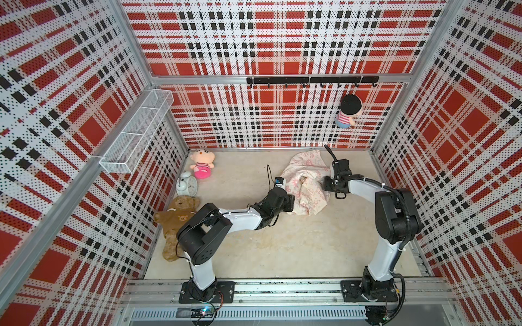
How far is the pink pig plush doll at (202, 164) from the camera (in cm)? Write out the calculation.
Actual size ~ 16.7 cm
Edge pixels: (201, 179), (203, 149)
Size in the image = sqrt((203 - 201)**2 + (179 - 149)**2) = 30 px
Focal length ~ 200 px
Depth = focal length * actual size / size in the image = 200 * 16.7 / 30 = 111.3 cm
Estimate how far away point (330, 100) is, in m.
1.034
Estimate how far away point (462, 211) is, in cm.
70.4
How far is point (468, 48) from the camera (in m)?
0.678
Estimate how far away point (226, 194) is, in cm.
101.9
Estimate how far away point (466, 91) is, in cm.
68.5
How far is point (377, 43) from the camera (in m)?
0.817
